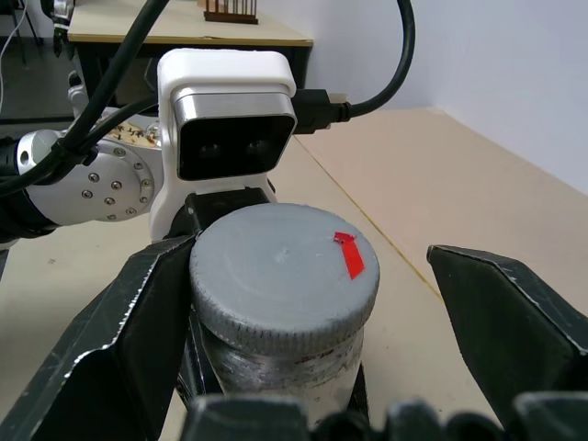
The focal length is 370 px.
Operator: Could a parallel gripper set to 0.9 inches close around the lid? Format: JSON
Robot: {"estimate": false}
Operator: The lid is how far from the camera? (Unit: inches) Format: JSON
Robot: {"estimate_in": 3.3}
